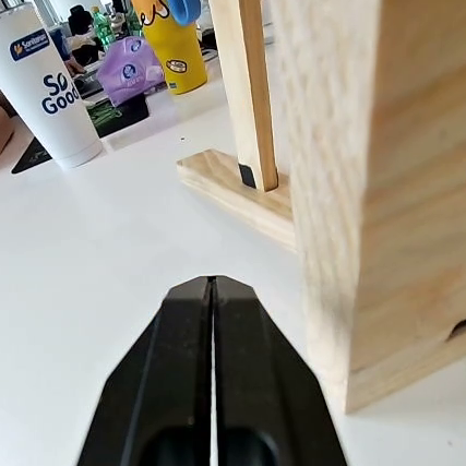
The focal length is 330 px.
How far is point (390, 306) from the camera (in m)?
0.089
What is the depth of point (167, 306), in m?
0.081
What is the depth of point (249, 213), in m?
0.219
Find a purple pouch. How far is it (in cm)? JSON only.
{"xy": [131, 70], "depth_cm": 59.5}
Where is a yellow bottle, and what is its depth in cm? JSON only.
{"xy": [172, 40], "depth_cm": 50.2}
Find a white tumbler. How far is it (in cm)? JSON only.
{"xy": [12, 44], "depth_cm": 35.8}
